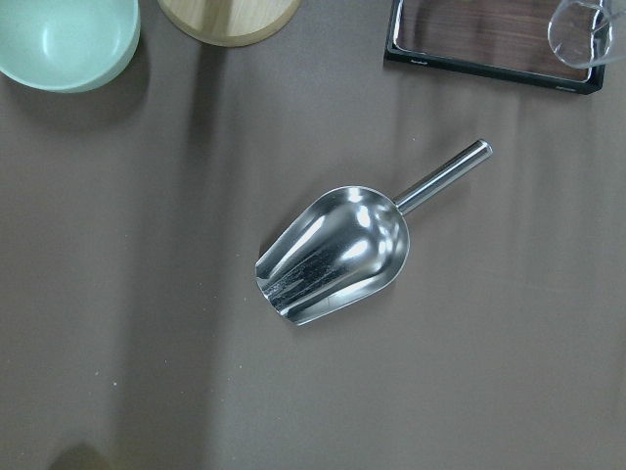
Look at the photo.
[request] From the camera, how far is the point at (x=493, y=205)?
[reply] ~44.3 cm
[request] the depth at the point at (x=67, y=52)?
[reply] ~41.3 cm
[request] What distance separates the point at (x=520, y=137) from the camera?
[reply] ~44.5 cm
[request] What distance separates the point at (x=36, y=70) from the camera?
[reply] ~39.7 cm
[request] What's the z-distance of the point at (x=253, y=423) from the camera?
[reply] ~43.0 cm
